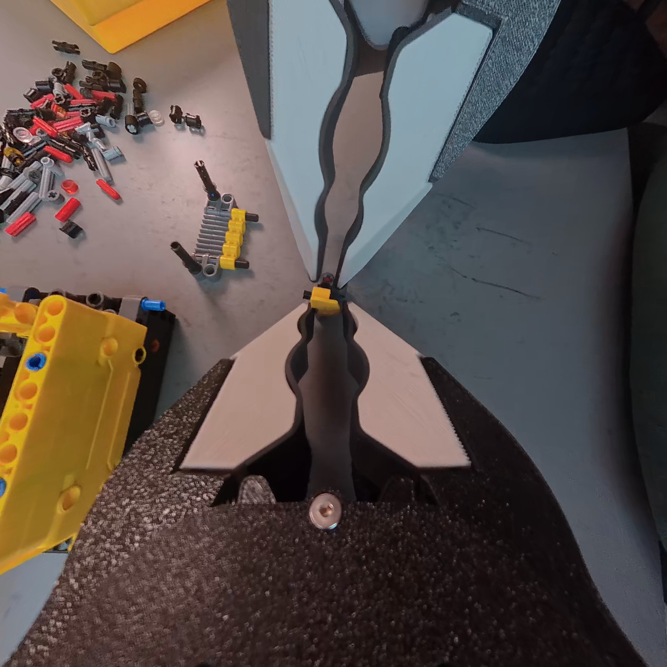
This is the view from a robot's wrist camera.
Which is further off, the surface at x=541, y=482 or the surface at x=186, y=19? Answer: the surface at x=186, y=19
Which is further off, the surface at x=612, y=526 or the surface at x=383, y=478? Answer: the surface at x=612, y=526
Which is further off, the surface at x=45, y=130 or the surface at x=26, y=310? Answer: the surface at x=45, y=130
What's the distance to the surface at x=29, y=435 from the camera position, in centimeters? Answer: approximately 7.5 centimeters
